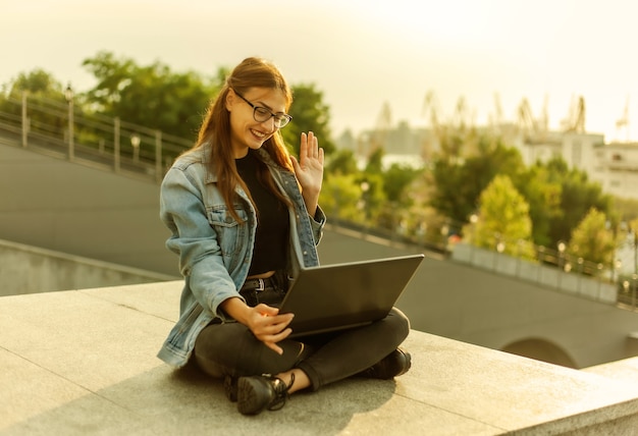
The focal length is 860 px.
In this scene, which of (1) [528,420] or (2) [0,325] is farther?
(2) [0,325]

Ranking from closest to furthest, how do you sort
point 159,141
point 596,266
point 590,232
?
point 159,141 → point 596,266 → point 590,232

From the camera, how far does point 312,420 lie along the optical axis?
307 cm

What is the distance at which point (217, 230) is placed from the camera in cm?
337

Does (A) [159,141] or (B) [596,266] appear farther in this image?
(B) [596,266]

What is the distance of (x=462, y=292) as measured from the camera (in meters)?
22.2

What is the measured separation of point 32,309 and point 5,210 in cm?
1008

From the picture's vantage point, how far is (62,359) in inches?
158

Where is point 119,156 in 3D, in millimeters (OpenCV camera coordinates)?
(-3904, -1208, 16828)

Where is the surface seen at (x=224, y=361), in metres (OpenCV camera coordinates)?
(-0.36, 0.54, 3.24)

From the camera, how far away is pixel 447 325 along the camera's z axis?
69.9ft

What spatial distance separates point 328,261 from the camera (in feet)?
65.0

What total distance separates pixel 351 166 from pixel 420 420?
7345 cm

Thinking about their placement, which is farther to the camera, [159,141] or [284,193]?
[159,141]

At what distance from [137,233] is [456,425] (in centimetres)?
1391

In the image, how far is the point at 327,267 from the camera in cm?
300

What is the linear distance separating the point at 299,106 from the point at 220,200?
41.9 m

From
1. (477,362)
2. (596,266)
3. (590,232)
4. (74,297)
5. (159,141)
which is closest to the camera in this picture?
(477,362)

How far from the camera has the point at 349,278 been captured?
10.4ft

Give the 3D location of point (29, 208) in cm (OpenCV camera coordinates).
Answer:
(-500, -17, 1480)

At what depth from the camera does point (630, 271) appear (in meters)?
44.5

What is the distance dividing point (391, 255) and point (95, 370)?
18.5m

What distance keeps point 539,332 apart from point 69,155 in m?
14.2
